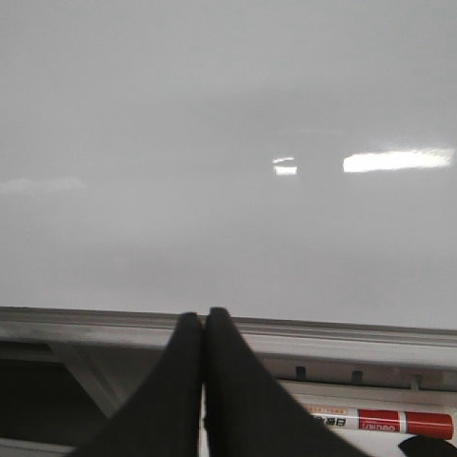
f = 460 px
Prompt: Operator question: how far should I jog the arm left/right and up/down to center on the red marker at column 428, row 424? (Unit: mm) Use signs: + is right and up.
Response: [+161, -184]

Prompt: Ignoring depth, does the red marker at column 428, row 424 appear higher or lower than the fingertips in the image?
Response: lower

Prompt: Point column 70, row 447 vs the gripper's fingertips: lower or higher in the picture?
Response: lower

